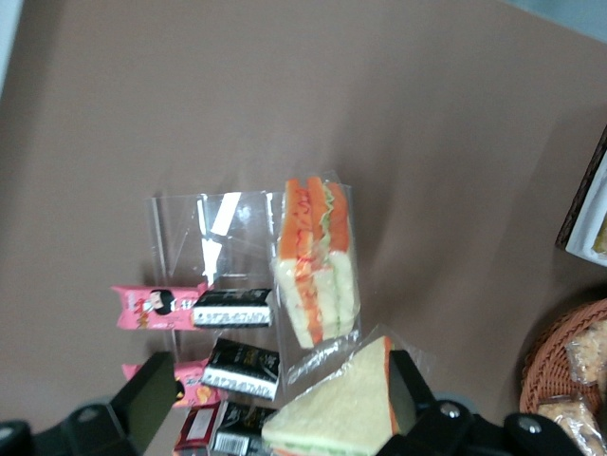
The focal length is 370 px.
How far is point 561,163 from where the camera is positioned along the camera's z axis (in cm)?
46.8

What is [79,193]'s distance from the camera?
47.7 centimetres

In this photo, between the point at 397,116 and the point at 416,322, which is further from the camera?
the point at 416,322

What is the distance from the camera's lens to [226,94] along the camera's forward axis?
45.9cm

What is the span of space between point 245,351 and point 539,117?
1.500ft

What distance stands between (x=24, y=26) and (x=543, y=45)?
0.645 m

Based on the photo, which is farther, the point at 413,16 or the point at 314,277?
the point at 413,16

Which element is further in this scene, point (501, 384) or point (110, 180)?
point (501, 384)

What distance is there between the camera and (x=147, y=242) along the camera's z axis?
0.485 meters

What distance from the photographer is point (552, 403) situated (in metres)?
0.475

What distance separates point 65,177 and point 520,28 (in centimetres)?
60.7

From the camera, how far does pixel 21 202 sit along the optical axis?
48.0 centimetres

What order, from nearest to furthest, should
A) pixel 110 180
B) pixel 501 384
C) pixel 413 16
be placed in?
pixel 413 16 < pixel 110 180 < pixel 501 384

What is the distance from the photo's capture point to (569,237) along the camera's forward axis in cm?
46.8

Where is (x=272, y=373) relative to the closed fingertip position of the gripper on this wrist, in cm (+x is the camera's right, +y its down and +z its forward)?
(-2.5, 9.2, 21.0)

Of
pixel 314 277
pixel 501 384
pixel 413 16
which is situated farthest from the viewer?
pixel 501 384

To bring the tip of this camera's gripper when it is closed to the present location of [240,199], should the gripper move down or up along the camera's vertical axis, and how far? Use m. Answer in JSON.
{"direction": "up", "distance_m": 0.092}

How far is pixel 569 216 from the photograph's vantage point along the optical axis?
47.3 cm

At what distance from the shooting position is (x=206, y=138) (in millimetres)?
466

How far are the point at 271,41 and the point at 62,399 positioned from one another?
569mm

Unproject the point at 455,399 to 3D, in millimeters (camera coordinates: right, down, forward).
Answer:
(208, 240, 508)

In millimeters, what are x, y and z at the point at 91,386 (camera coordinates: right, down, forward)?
(-306, 223, 513)

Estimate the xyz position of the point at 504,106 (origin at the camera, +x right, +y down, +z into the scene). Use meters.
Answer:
(0.249, -0.154, 0.459)

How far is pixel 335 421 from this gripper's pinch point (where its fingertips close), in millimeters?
171

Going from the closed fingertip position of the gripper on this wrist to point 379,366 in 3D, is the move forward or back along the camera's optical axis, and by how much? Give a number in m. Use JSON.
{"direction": "forward", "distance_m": 0.158}

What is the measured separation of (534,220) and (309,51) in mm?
364

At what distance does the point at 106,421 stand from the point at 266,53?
44.7cm
